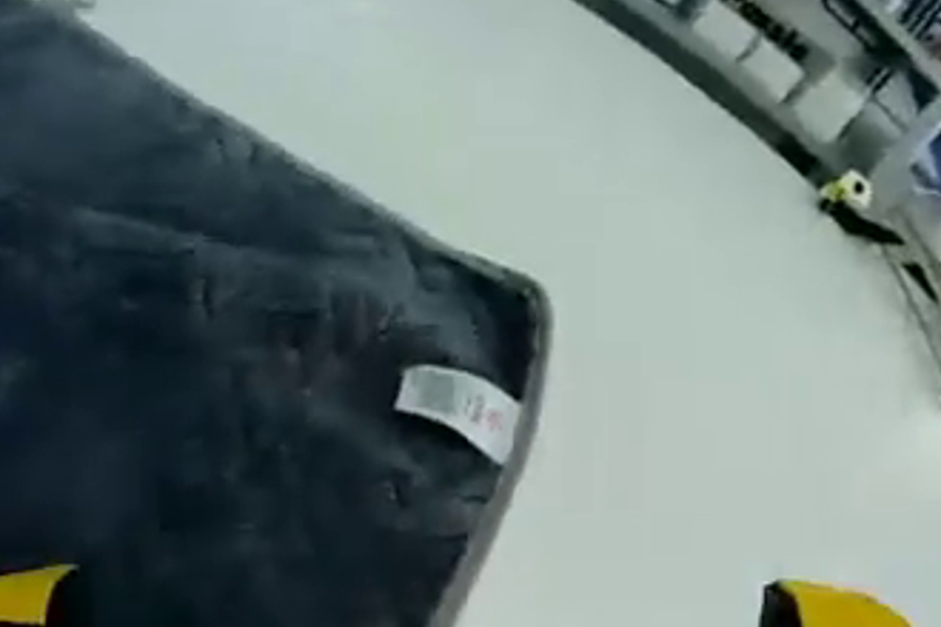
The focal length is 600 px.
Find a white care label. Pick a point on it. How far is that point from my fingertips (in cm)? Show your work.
Where the fingertips would meet: at (459, 559), depth ≈ 12.8 cm
White care label: at (463, 400), depth ≈ 23.3 cm
Ahead = object depth - fingertip depth = 23.3 - 12.8 = 10.5 cm
Right of the fingertips ≈ 1.0 cm
Down from the fingertips ≈ -2.1 cm
Straight-line distance = sqrt(ahead^2 + right^2 + down^2) = sqrt(10.5^2 + 1.0^2 + (-2.1)^2) = 10.8 cm
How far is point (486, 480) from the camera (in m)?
0.216
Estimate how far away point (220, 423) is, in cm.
18.5
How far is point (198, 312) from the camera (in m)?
0.206
